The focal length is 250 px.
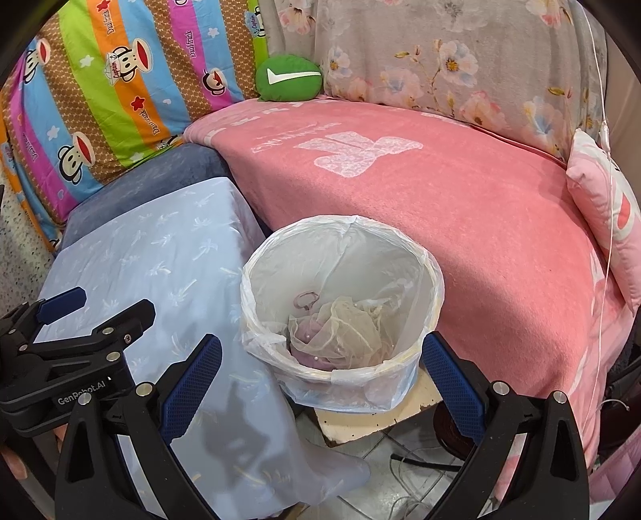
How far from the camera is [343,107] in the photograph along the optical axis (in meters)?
0.830

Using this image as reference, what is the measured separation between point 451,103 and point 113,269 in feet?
3.649

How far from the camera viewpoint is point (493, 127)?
59.8cm

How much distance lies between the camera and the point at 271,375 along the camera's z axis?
24.0 cm

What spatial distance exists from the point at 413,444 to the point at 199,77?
1767 millimetres

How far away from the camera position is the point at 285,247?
1.212ft

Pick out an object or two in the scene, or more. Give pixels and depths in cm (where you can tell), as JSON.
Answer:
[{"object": "pink blanket", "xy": [460, 199], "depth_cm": 35.8}, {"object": "pale blue palm-print cloth", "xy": [168, 256], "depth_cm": 37.5}, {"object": "cream mesh fabric", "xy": [348, 324]}, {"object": "pink pillow", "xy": [604, 199]}, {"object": "white plastic bag", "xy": [431, 275], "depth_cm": 28.9}, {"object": "board", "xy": [381, 416]}]

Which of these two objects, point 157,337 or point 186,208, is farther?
point 186,208

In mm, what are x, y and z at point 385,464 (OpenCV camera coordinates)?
(222, 691, 654)

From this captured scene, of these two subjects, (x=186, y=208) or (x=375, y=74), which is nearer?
(x=186, y=208)

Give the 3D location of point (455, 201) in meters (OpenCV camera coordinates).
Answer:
(0.219, -0.112, 0.356)

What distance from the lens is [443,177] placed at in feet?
1.342

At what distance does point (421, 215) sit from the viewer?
0.333 metres

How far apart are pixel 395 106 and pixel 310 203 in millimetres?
766

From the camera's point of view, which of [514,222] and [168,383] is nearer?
[168,383]

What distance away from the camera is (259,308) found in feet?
1.013

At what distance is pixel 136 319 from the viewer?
0.112 meters

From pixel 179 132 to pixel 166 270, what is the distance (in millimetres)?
968
